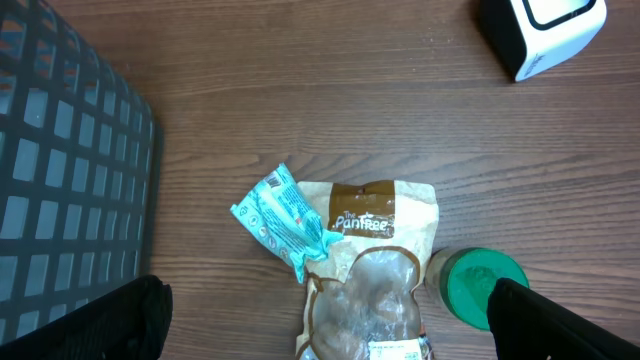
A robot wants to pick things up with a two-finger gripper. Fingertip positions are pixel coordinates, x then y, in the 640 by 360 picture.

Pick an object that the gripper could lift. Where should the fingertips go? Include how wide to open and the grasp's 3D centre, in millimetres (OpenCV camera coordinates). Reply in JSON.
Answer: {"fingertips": [[256, 252], [318, 194]], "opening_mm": 89, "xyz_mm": [-35, 45, 344]}

